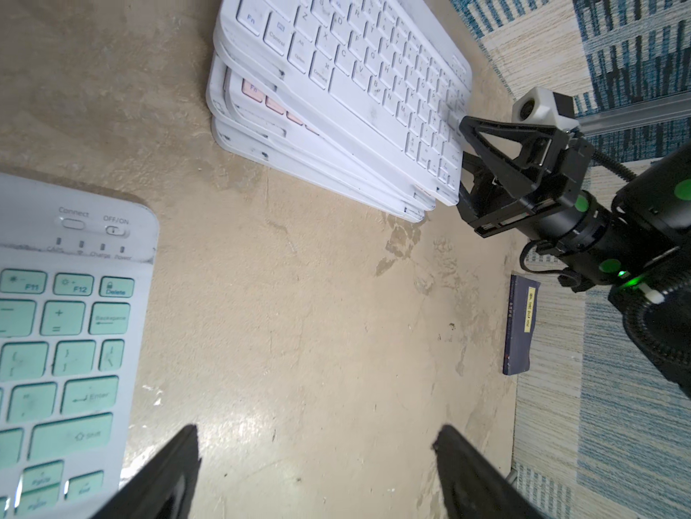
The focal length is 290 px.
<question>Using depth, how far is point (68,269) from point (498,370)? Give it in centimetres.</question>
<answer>64 cm</answer>
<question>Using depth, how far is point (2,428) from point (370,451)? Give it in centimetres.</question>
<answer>28 cm</answer>
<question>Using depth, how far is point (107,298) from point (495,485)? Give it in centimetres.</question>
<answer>16 cm</answer>
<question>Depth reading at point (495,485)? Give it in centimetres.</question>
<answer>The depth is 7 cm.</answer>
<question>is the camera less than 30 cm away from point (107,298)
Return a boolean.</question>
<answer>True</answer>
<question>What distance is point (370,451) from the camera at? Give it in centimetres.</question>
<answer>I'd estimate 30 cm.</answer>
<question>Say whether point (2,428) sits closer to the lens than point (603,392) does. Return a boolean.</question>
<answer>True</answer>
